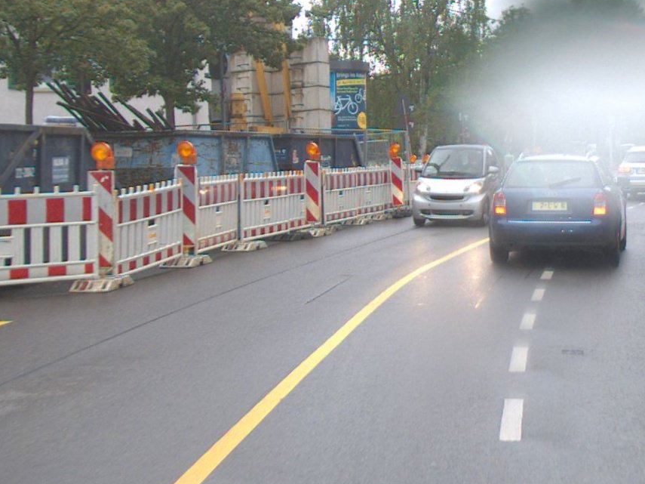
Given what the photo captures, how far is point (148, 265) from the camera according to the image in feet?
49.5

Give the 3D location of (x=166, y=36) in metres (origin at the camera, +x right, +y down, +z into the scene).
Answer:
(-3.33, -4.20, 26.50)

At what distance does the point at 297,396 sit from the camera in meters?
7.66

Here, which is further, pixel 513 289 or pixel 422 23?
pixel 422 23

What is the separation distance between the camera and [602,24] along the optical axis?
75364mm

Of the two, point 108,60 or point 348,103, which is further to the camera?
point 348,103

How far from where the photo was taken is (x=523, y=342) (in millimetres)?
9602

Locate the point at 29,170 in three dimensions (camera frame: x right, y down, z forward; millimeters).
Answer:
(-3273, -786, 14218)

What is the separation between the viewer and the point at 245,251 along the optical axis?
18.6m

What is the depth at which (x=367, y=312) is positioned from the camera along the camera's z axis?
11.4 meters

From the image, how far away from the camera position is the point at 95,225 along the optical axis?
45.1 ft

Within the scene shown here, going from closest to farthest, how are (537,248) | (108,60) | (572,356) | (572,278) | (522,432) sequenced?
(522,432)
(572,356)
(572,278)
(537,248)
(108,60)

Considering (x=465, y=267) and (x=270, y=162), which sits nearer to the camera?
(x=465, y=267)

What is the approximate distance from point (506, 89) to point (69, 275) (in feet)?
141

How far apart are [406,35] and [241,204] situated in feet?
120

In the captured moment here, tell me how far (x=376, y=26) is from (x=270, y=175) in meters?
36.1

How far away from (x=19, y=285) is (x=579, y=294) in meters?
5.93

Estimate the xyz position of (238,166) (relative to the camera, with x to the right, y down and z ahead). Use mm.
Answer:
(-1375, -1198, 20462)

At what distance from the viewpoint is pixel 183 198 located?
1611 cm

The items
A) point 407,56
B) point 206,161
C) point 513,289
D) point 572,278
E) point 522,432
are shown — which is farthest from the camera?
point 407,56

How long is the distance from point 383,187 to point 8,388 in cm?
1885

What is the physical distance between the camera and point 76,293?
1365 centimetres

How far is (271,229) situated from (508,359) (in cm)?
1114
